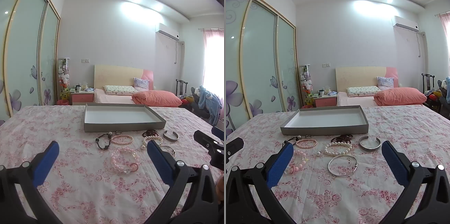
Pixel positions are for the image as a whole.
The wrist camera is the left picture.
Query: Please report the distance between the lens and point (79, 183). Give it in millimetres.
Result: 173 mm
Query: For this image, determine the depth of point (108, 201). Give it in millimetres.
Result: 144 mm
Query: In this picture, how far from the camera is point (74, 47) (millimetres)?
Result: 1932 mm
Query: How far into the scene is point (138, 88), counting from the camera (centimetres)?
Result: 232 cm
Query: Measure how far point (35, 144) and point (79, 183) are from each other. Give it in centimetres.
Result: 19 cm
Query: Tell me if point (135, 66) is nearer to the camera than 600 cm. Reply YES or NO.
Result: YES
